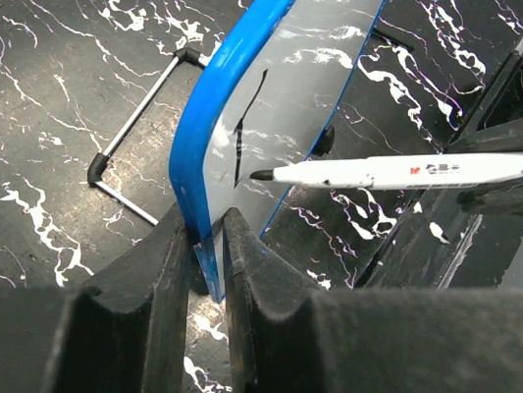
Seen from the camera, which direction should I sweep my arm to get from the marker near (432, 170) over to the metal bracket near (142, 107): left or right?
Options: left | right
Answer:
left
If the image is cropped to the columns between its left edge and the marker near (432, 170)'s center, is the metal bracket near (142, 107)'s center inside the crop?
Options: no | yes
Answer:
yes
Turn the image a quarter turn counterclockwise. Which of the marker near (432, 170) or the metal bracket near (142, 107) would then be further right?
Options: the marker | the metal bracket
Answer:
the marker
